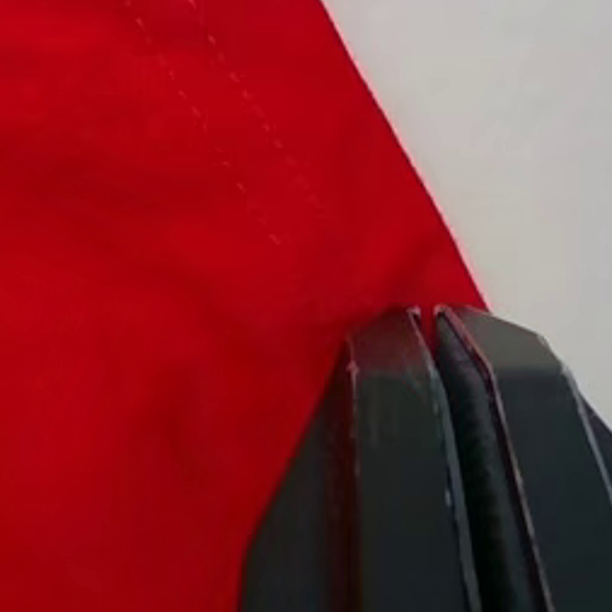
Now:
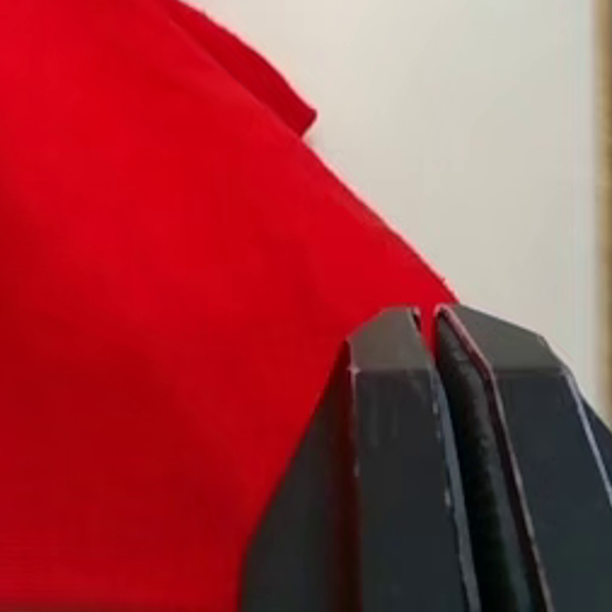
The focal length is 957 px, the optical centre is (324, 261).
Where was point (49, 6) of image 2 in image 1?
out of view
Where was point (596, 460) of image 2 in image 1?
on the gripper
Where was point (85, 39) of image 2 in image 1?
out of view
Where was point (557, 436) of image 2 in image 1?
on the gripper
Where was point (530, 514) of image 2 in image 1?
on the gripper
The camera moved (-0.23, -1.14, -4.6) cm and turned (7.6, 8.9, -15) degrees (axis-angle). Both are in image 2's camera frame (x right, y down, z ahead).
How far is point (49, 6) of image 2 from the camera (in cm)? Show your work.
In image 1: out of view, so can't triangulate
Depth by eye ≈ 15.1 cm
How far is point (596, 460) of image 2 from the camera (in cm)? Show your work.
In image 1: it moves with the camera, so can't triangulate
Depth by eye ≈ 6.7 cm
